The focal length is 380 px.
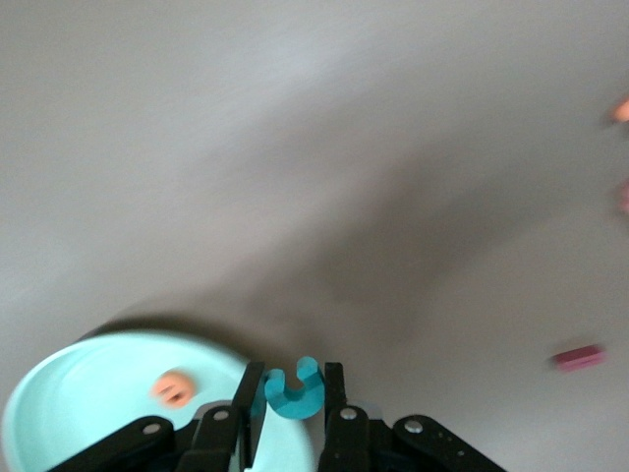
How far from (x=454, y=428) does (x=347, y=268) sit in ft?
0.471

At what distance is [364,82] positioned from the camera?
0.195 m

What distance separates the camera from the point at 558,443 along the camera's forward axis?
0.876 ft

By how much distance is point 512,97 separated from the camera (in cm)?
19.5

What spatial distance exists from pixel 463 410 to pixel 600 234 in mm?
142

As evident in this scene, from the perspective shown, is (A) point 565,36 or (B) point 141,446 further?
(A) point 565,36

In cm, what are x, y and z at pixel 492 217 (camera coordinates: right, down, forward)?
(10.0, -1.3, 21.6)

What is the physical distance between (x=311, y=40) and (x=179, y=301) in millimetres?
168

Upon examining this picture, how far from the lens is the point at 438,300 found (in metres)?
0.234

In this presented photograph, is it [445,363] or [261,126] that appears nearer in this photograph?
[261,126]

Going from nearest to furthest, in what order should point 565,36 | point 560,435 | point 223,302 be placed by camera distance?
1. point 565,36
2. point 223,302
3. point 560,435

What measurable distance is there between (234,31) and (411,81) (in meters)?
0.092

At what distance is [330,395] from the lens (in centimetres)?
13.1

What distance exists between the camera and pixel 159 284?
0.769 feet

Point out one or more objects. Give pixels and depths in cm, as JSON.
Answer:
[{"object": "green plate", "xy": [88, 388], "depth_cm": 25.4}]

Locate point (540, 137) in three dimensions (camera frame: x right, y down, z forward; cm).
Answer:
(11.8, -5.5, 20.1)

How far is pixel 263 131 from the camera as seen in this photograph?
0.204 metres

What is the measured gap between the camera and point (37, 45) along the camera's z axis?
19.3 centimetres
